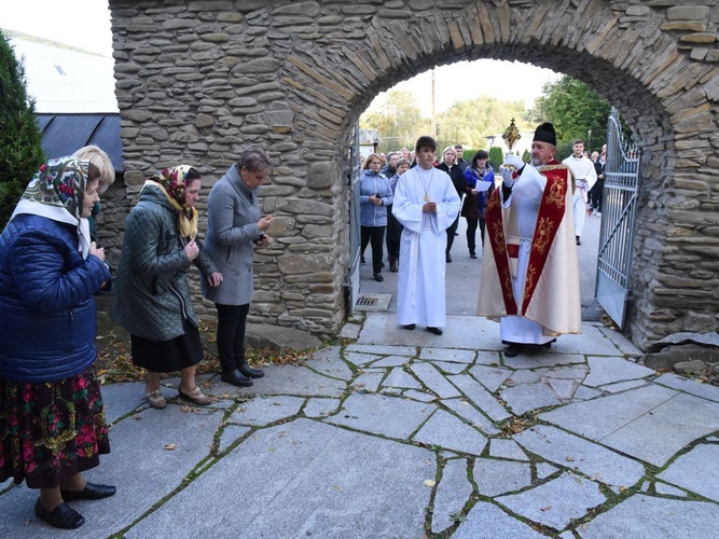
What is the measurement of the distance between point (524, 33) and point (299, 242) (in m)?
2.71

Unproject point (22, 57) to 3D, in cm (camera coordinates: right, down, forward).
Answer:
(-276, -173, 461)

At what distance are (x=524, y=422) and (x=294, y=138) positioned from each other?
3.16 metres

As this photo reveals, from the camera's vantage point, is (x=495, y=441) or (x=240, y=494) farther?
(x=495, y=441)

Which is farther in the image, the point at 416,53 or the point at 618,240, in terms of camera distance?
the point at 618,240

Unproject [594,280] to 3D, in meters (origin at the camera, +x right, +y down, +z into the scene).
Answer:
(3.30, 0.16, 7.89)

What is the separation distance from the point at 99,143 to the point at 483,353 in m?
4.57

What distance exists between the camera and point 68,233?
2.44 meters

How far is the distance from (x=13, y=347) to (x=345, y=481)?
1.76 meters

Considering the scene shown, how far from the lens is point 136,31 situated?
205 inches

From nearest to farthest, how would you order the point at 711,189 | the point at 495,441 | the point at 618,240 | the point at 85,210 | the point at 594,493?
the point at 85,210 → the point at 594,493 → the point at 495,441 → the point at 711,189 → the point at 618,240

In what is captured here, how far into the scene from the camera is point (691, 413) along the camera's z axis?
12.9ft

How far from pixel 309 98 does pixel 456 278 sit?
3884 millimetres

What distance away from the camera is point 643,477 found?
316 centimetres

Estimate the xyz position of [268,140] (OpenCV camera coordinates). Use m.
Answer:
(-0.84, -1.20, 5.25)

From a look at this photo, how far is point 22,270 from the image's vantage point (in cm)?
227

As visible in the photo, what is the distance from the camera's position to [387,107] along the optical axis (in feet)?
166

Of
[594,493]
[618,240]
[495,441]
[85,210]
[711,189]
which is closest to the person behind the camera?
[85,210]

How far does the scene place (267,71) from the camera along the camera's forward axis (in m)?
5.12

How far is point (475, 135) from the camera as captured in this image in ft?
224

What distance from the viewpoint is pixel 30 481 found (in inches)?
98.1

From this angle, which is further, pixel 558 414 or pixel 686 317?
pixel 686 317

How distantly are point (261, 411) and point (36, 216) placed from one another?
2.10 m
